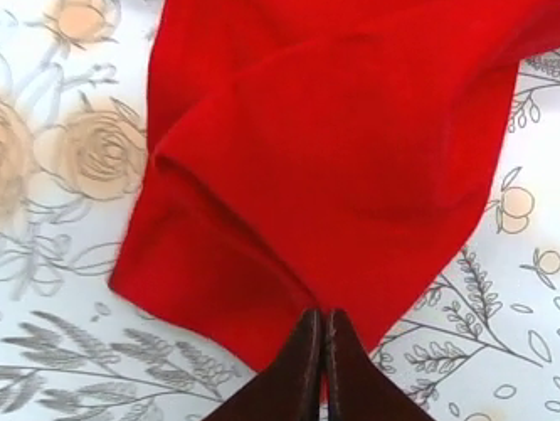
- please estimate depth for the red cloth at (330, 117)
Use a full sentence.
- In camera coordinates, the red cloth at (330, 117) has a depth of 171 mm.
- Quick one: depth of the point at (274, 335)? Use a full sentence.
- Seen from the camera, the point at (274, 335) lies at a depth of 189 mm.
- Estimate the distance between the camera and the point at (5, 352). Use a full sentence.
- The point at (5, 352) is at a depth of 208 mm.
